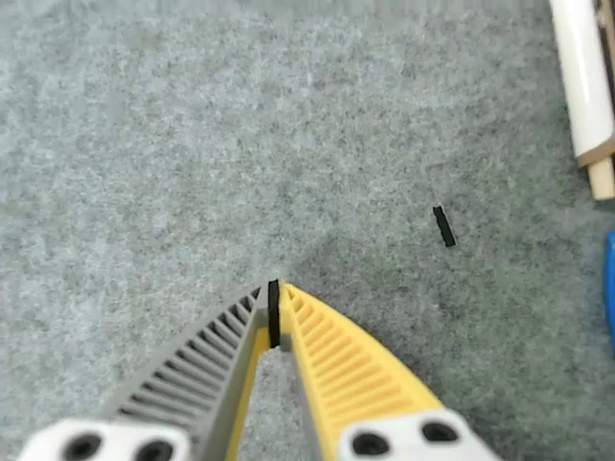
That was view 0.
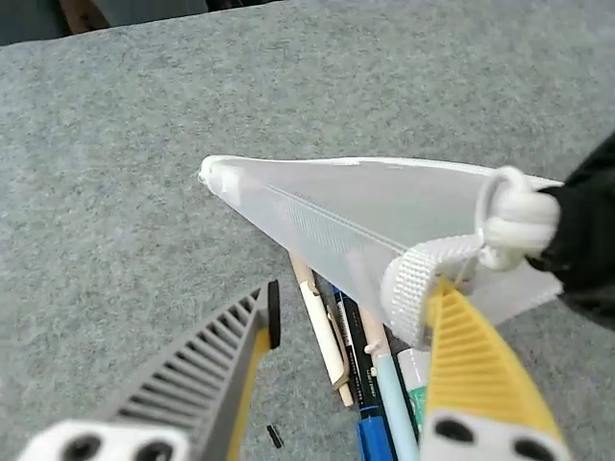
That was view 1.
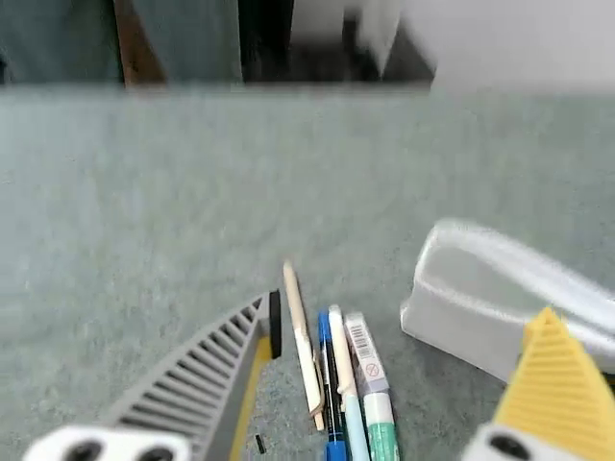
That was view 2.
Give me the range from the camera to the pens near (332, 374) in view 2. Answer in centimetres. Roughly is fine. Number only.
34
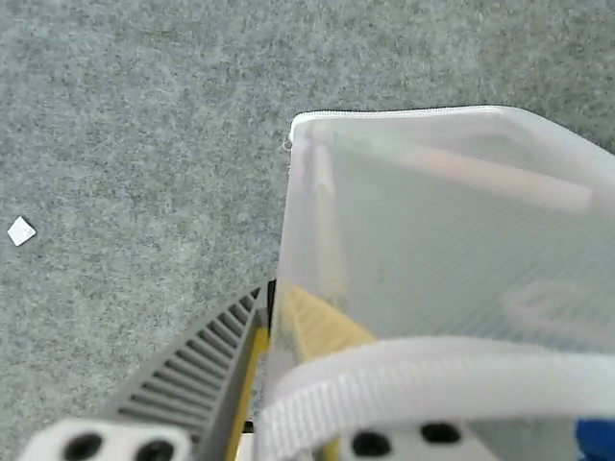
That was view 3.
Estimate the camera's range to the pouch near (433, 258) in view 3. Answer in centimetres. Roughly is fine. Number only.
18
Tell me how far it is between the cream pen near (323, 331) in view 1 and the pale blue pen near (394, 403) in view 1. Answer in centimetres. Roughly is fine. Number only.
6
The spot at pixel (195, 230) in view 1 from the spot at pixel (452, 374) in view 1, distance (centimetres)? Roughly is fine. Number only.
24
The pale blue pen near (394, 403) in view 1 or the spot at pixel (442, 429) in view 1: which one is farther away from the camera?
pale blue pen near (394, 403) in view 1
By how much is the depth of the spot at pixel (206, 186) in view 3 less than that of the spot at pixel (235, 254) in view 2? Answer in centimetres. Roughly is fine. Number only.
14
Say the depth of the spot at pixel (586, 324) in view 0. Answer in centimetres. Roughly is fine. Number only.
13
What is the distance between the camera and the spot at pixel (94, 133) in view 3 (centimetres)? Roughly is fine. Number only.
25
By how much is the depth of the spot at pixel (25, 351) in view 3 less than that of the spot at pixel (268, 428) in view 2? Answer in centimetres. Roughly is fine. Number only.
5
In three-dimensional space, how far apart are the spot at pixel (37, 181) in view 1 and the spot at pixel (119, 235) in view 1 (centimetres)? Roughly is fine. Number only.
8
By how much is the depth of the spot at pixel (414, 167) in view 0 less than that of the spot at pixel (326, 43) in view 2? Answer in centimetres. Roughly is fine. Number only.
184
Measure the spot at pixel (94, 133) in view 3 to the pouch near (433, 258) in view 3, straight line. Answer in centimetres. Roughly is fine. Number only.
20
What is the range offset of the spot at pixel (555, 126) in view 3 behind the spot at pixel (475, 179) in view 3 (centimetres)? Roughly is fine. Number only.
5
